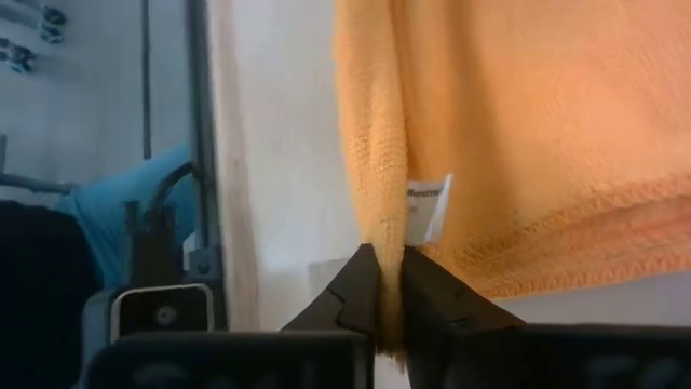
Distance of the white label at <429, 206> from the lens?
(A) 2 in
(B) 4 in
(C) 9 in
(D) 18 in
(B)
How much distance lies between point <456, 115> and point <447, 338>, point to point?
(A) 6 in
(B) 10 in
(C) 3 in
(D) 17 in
(C)
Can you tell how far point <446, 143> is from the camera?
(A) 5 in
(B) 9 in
(A)
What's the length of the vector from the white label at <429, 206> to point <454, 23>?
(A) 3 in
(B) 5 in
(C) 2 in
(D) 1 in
(A)
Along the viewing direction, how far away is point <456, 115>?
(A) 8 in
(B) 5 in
(B)
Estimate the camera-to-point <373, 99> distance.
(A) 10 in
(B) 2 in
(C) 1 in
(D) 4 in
(D)
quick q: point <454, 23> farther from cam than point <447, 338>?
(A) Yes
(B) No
(A)
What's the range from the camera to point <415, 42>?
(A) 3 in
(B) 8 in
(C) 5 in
(C)
